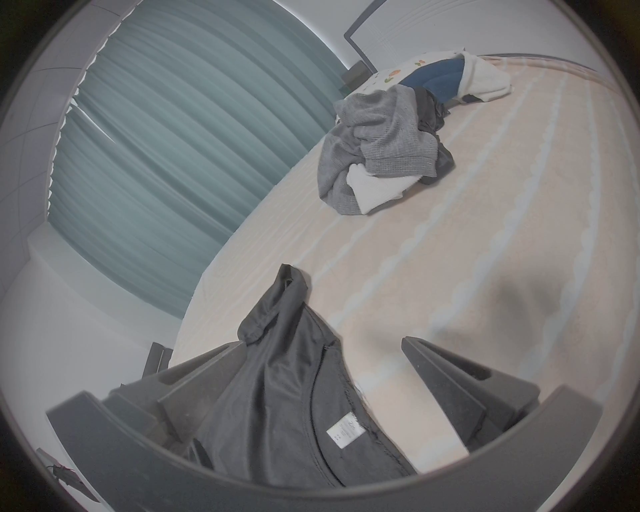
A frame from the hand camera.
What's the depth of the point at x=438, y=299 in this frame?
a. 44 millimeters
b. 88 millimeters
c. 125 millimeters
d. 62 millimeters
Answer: c
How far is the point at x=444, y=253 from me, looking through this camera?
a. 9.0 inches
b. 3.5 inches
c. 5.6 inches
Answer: c
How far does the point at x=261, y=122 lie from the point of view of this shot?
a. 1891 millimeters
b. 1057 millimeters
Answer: b
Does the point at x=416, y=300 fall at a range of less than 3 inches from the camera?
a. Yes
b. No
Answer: b
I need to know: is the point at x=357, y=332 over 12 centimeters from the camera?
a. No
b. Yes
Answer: b
